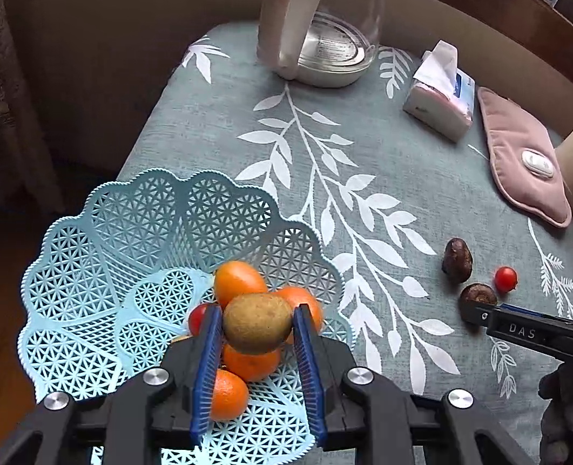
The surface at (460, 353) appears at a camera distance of 27.1 centimeters.
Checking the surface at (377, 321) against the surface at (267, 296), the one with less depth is the surface at (267, 296).
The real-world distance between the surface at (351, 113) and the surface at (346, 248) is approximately 18.2 centimeters.
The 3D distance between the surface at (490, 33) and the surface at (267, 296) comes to 64.8 centimeters.
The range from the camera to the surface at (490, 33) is 45.4 centimeters.
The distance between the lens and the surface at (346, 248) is 29.5 centimeters.
